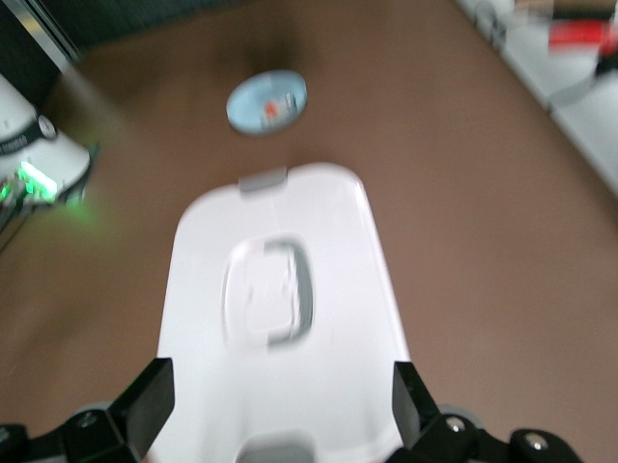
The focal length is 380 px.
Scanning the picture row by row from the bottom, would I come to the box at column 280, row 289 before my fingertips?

No.

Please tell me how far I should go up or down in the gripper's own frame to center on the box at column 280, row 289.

Down: 2.2 centimeters.

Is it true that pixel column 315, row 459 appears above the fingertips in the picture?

No.

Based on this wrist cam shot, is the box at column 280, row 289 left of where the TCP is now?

Yes.

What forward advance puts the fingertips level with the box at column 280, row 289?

21.4 centimeters.

